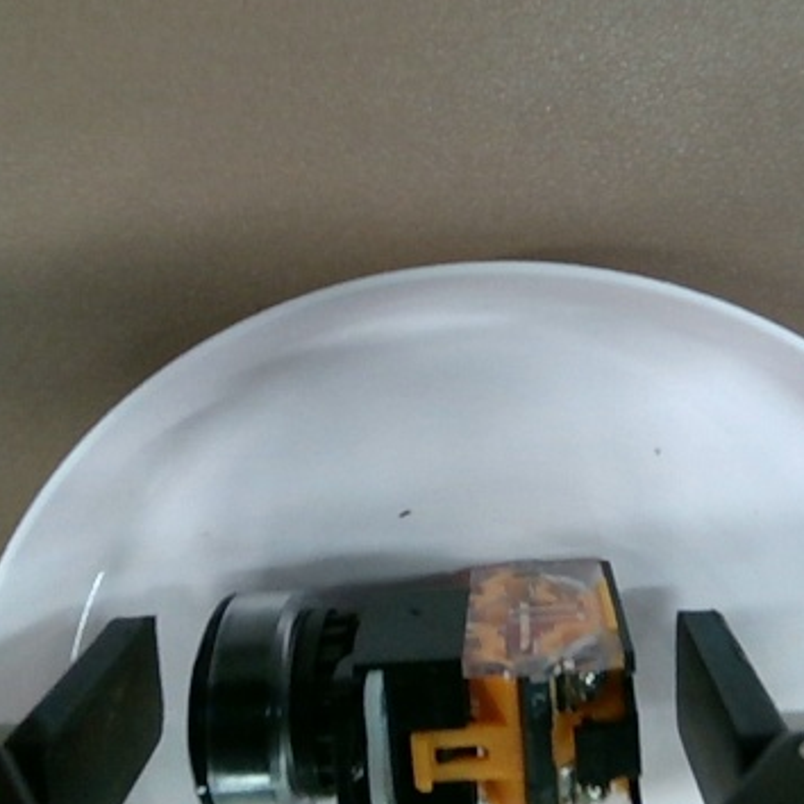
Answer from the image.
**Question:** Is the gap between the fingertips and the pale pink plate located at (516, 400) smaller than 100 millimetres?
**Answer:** Yes.

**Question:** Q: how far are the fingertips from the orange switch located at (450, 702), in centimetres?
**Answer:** 3.8 centimetres.

